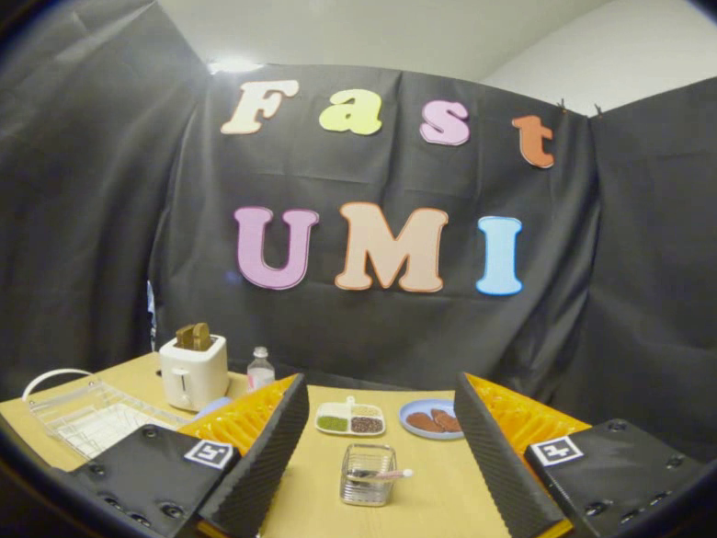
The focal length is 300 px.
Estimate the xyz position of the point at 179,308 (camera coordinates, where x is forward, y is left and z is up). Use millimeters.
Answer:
(985, 680, -174)

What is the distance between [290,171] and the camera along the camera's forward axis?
102.7 cm

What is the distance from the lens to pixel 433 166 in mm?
1004

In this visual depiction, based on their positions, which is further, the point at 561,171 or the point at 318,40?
the point at 318,40

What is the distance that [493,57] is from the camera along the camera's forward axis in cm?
189.6

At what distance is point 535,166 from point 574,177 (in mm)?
185

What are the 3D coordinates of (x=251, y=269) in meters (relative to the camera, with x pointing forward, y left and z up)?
(0.993, 0.370, -0.002)

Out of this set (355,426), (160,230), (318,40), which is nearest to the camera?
(355,426)

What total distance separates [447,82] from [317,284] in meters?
1.135

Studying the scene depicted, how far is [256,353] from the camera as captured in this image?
0.595 metres

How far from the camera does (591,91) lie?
978mm

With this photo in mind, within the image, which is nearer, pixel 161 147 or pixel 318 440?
pixel 318 440

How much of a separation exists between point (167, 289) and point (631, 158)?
6.317ft

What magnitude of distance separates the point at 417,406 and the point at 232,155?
1174 mm

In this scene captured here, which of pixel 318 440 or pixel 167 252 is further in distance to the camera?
pixel 167 252

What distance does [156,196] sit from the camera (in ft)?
3.203

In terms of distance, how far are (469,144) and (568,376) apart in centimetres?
109.8

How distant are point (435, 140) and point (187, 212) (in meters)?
1.005

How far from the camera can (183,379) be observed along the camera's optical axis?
1.683ft

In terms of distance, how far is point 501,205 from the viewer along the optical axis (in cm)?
98.0

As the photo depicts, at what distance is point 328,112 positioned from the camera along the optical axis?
1.054 metres

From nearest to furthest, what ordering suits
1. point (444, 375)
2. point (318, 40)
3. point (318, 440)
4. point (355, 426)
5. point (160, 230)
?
point (318, 440) → point (355, 426) → point (444, 375) → point (160, 230) → point (318, 40)

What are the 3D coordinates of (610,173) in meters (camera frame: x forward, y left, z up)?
(0.858, -1.041, 0.457)
